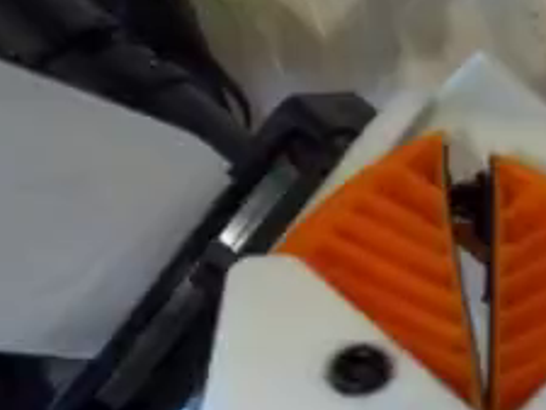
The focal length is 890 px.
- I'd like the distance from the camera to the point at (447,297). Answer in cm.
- Around 15.3 cm.
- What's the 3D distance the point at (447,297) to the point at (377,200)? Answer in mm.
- Around 27 mm.
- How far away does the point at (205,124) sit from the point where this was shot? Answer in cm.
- Around 23.2 cm.
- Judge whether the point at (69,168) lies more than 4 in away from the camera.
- Yes.
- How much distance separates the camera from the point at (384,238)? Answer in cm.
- Around 16.6 cm.
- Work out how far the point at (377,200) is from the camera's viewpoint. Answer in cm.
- Around 17.2 cm.
